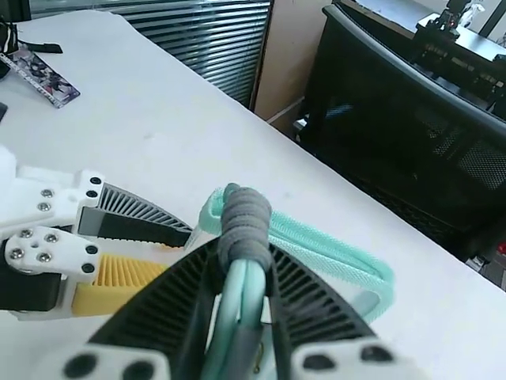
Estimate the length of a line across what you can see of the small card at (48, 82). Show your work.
True size ~ 10.1 cm
Edges: (15, 52), (69, 100)
Size in the image = sqrt((69 - 15)**2 + (100 - 52)**2) = 72 px
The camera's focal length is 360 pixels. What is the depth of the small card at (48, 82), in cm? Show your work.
Depth = focal length * true size / size in the image = 360 * 10.1 / 72 = 50.5 cm
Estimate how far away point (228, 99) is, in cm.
63.2
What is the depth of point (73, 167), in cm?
43.9
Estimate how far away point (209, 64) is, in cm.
111.1
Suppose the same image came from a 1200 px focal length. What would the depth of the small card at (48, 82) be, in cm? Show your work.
Depth = focal length * true size / size in the image = 1200 * 10.1 / 72 = 168.3 cm
